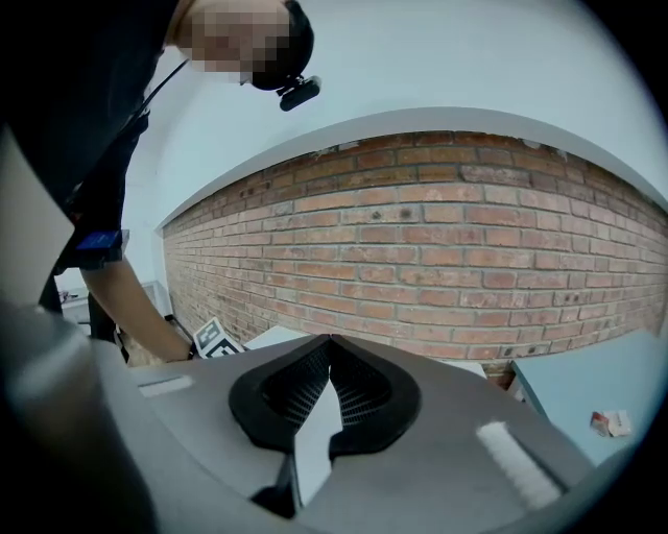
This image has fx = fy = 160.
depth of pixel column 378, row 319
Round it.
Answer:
approx. 46 centimetres
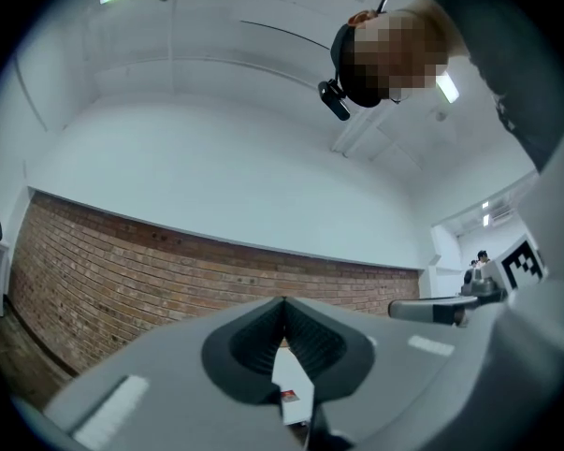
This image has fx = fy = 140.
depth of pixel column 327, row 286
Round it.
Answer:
approx. 101 centimetres
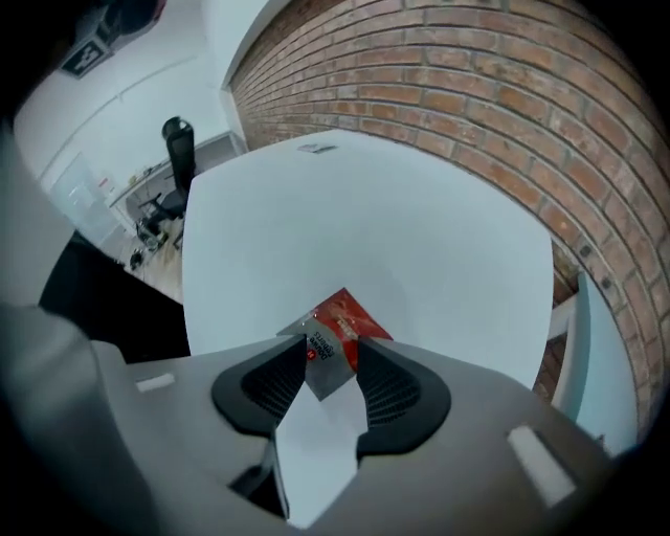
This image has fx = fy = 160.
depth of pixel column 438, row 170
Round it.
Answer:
approx. 28 centimetres
